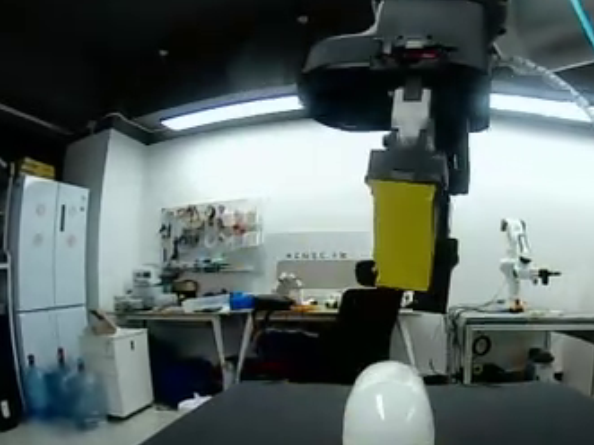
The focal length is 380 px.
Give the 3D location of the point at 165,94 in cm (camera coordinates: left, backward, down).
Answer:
(139.6, -362.0, -135.9)

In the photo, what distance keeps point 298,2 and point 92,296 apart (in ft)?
10.17

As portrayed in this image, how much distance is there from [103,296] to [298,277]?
1.91 meters

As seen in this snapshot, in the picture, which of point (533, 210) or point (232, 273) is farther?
point (232, 273)

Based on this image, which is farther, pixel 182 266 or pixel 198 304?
pixel 182 266

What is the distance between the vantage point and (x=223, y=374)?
2739 mm

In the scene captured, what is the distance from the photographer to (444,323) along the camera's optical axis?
288.4 cm

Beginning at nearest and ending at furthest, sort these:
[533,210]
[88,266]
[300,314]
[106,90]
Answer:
[300,314] < [533,210] < [88,266] < [106,90]

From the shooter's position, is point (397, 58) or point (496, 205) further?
point (496, 205)

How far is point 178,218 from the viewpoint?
3776mm

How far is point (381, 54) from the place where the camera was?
18.3 centimetres

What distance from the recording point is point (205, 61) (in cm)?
342.1

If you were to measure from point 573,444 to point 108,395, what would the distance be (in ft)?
9.39

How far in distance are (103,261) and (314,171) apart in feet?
7.14

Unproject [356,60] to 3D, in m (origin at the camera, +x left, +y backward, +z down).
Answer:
(-0.026, -0.188, -0.087)

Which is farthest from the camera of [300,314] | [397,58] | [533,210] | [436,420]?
[533,210]

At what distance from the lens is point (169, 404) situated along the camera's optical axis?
267.9cm

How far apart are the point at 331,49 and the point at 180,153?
4018 millimetres

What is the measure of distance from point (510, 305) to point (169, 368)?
2.64 m

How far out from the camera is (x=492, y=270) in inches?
111.29

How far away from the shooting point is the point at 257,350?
285.1 centimetres

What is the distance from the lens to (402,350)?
9.725ft

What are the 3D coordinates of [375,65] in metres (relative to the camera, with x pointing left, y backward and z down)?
(-0.035, -0.181, -0.082)
